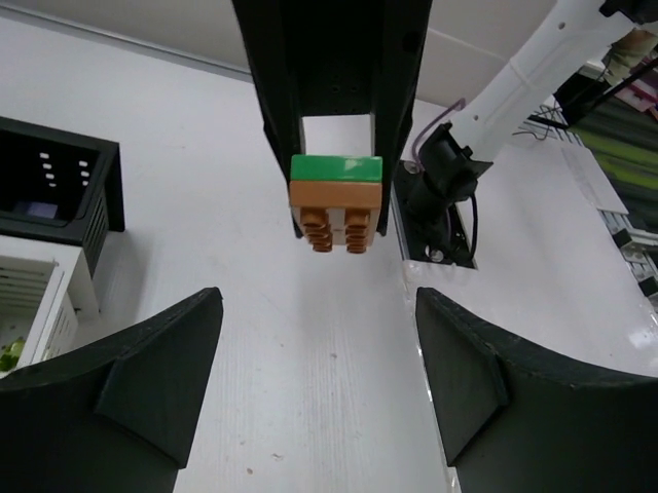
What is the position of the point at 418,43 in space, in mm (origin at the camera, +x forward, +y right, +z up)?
(158, 34, 82)

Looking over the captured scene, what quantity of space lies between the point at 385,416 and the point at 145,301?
0.281m

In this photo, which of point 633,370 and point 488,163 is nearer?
point 488,163

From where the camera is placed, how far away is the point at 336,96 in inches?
8.28

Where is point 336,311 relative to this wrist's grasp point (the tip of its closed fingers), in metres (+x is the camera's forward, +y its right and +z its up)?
(0.336, 0.012, -0.056)

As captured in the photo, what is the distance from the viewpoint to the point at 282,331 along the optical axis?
44.6cm

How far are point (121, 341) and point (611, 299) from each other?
805 millimetres

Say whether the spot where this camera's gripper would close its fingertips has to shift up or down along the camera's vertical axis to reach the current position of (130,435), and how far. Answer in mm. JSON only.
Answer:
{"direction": "down", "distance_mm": 23}

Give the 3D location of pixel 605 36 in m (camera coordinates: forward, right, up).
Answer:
(0.389, 0.267, 0.211)

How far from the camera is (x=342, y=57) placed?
0.189 m

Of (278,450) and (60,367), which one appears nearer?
(60,367)

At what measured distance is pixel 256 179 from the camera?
0.554 metres

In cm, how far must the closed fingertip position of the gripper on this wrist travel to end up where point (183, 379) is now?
5.5

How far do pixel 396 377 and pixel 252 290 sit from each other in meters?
0.195

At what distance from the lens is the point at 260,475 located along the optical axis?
0.363 meters

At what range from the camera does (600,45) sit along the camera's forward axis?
0.399 meters

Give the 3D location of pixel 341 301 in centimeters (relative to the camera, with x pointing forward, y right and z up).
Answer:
(49.6, 1.2, -6.1)

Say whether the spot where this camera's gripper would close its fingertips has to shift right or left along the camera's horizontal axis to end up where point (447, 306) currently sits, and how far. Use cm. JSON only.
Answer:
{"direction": "right", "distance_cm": 4.0}

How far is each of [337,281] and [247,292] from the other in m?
0.117

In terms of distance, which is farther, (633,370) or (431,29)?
(431,29)

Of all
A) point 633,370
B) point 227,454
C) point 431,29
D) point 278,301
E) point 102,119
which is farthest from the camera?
point 431,29

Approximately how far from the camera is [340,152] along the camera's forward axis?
650mm

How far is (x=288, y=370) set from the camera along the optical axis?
0.425 metres

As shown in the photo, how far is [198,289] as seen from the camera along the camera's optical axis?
1.438 ft

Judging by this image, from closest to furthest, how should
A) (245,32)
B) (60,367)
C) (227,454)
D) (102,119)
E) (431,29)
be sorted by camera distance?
(60,367), (245,32), (227,454), (102,119), (431,29)

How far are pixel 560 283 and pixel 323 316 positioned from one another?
43.5 cm

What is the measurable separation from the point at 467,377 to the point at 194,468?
1.104 feet
